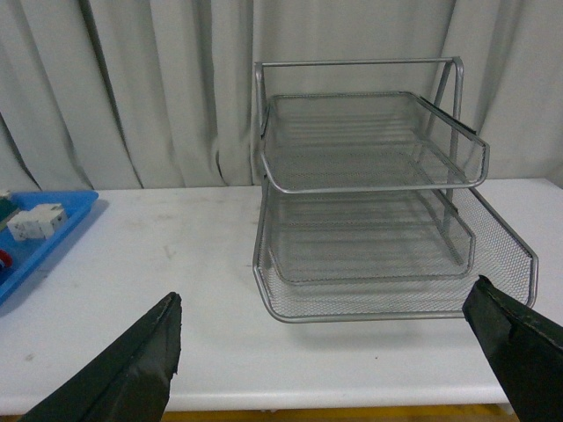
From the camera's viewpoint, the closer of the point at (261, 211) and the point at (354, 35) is the point at (261, 211).
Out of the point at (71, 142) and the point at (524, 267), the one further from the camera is the point at (71, 142).
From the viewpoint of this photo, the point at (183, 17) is 55 centimeters away.
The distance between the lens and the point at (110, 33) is 56 centimeters.
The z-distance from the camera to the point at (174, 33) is 57 centimeters.
